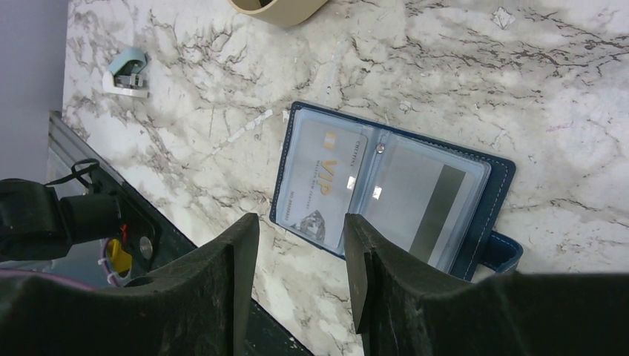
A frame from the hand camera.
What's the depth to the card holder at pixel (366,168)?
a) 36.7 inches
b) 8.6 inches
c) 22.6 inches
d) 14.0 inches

b

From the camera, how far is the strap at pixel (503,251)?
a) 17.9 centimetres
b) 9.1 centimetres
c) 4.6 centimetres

a

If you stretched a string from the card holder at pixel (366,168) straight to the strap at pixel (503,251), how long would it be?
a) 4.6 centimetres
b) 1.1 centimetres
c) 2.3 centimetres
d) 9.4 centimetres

d

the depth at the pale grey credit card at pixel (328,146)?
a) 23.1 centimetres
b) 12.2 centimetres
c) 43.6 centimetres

a

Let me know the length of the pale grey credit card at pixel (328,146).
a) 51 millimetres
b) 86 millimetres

b

